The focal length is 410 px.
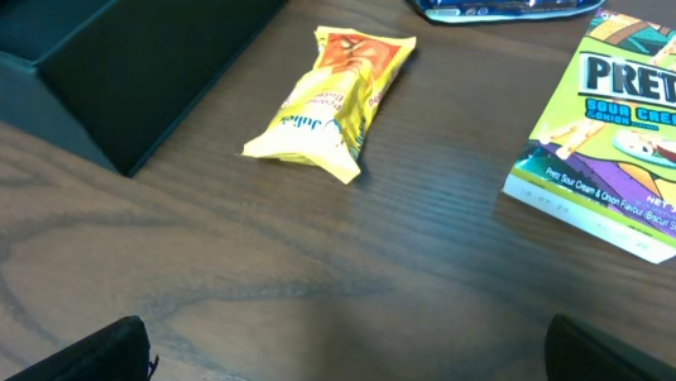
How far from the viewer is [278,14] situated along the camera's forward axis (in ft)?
0.987

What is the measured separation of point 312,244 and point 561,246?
123 mm

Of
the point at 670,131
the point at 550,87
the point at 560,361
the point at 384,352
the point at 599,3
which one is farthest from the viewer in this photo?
the point at 599,3

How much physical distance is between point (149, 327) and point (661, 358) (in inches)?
8.83

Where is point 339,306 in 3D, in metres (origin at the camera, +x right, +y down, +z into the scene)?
(0.001, 0.053, 0.188)

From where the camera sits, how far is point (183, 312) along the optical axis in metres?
0.188

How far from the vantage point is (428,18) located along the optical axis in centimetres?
29.4

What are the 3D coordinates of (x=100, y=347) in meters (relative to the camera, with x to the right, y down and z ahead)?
(-0.046, 0.031, 0.079)

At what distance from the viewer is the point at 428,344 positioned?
177 mm

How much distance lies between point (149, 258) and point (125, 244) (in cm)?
1.6

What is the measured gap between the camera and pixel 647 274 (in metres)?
0.191

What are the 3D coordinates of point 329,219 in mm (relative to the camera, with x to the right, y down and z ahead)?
(-4, 15, 211)

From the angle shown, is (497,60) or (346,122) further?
(497,60)

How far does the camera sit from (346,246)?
8.00 inches

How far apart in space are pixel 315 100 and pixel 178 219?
0.310ft

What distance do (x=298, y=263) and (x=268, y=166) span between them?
0.061 metres

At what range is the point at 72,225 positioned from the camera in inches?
8.42

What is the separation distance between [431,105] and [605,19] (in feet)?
0.396

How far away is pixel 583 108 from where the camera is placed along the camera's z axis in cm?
20.9

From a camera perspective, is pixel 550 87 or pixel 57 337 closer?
pixel 57 337

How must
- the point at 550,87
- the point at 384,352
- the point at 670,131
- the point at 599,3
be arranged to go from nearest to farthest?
the point at 384,352
the point at 670,131
the point at 550,87
the point at 599,3

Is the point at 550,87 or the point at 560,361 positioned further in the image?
the point at 550,87

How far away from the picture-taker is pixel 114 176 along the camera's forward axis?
22.9 cm
